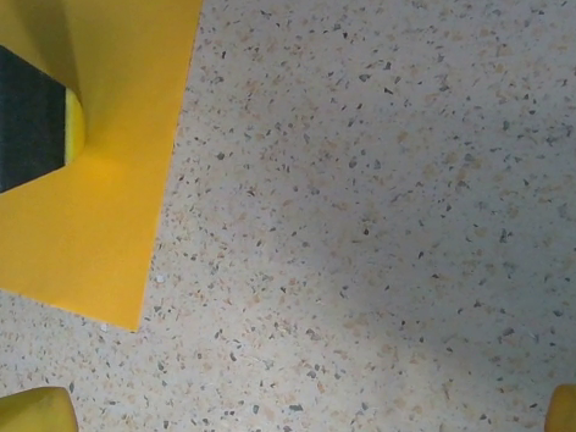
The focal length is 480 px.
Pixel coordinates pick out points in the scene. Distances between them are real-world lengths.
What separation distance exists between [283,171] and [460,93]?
74mm

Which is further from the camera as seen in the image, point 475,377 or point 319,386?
point 319,386

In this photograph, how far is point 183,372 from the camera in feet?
0.676

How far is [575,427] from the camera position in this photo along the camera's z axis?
0.268 ft

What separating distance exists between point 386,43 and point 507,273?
98 millimetres

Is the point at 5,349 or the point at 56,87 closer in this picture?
the point at 56,87

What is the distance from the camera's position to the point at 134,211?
23.4 centimetres

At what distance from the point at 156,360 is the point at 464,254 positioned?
0.461 feet

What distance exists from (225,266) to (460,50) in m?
0.125

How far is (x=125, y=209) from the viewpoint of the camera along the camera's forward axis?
0.780ft

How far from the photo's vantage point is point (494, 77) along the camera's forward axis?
16.5 centimetres

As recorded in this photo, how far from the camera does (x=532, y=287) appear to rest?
0.149 metres

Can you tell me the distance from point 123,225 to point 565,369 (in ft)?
0.642

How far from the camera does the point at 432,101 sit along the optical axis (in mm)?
174

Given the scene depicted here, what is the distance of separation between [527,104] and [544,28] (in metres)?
0.027

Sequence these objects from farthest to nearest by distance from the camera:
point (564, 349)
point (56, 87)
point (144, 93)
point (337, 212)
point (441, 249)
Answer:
point (144, 93)
point (56, 87)
point (337, 212)
point (441, 249)
point (564, 349)

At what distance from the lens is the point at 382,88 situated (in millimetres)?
184

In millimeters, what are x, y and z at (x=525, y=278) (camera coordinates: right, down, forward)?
(77, 20, 151)

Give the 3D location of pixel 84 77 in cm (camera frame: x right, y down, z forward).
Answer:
(-11.1, -7.6, 26.7)

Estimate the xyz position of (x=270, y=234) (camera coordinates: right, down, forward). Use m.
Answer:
(-0.007, 0.008, 0.197)

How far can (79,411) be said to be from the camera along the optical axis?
0.231 m

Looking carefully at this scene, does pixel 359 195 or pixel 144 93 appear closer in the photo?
pixel 359 195

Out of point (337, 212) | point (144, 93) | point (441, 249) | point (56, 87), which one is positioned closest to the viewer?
point (441, 249)
